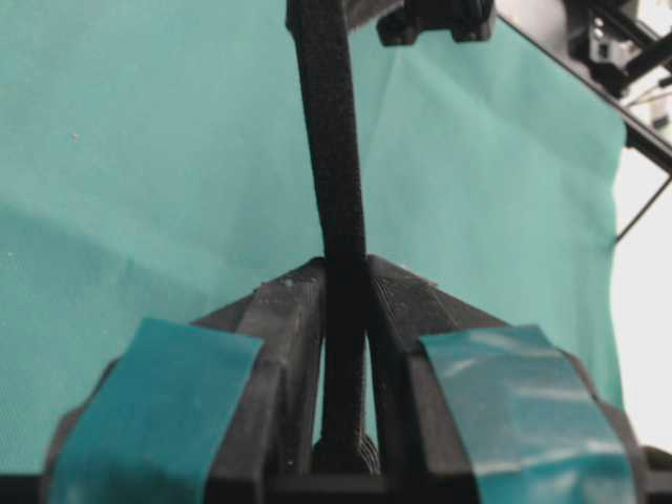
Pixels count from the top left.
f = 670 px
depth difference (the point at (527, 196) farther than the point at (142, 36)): 0.127 metres.
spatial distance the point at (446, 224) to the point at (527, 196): 0.097 metres.
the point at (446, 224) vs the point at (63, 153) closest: The point at (63, 153).
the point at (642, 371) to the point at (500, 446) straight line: 0.482 metres.
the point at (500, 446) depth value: 0.067 metres.
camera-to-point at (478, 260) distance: 0.448 metres.
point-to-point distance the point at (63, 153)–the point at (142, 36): 0.097 metres.
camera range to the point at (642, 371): 0.492 metres.
